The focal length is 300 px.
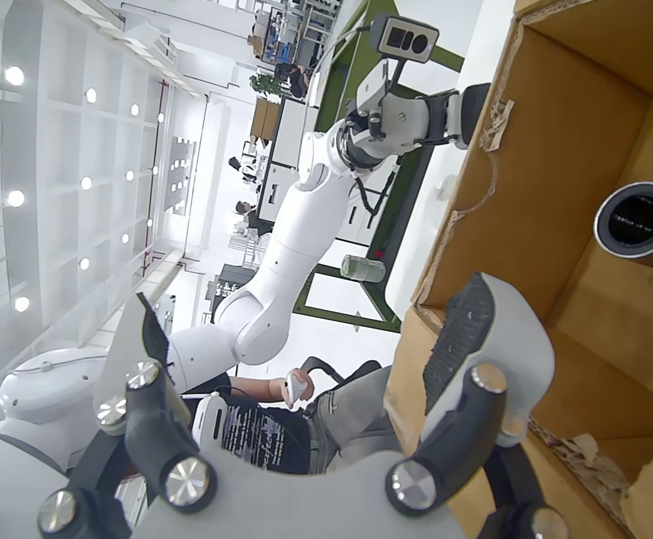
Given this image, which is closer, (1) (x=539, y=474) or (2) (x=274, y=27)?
(1) (x=539, y=474)

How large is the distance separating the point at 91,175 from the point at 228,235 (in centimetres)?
263.5

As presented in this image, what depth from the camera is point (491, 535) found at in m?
0.065

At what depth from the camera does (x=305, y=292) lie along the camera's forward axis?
749 mm

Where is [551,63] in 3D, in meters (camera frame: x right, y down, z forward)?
(0.168, -0.154, 0.216)

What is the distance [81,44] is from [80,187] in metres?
2.215

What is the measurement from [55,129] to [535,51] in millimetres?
6020

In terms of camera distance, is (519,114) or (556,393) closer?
(556,393)

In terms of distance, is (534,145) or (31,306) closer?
(534,145)

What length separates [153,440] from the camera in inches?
2.43

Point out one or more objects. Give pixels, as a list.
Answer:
- dark cylindrical tin (643, 227)

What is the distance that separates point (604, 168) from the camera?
0.260 meters

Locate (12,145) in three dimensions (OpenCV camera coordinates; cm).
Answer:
(-438.2, -174.5, 367.2)

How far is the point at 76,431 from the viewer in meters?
0.306

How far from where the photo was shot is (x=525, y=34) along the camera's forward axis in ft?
0.672

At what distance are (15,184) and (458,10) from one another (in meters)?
5.592

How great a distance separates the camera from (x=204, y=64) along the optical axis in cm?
584.3

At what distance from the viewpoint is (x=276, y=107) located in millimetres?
1696
